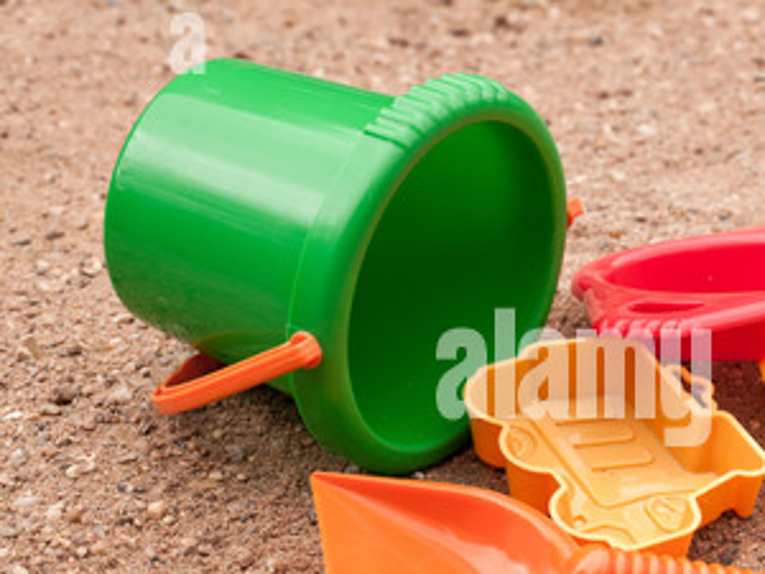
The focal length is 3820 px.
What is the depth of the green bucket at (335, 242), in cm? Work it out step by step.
Edge pixels: (104, 260), (563, 260)
Physical size ≈ 19.8 cm
Size in pixels = 563 - 104 = 459 px
Distance = focal length · physical size / size in pixels = 3820 · 19.8 / 459 = 164.8 cm
